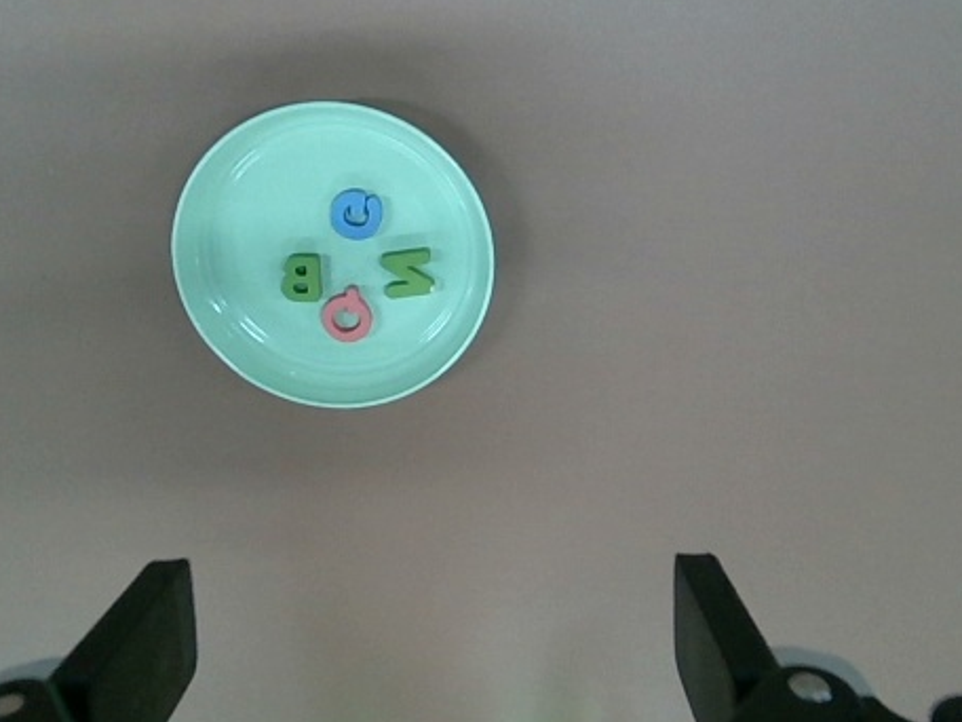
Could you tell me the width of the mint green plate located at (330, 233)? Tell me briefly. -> Roughly 0.196 m.
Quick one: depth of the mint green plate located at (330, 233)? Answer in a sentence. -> I'd estimate 0.521 m.
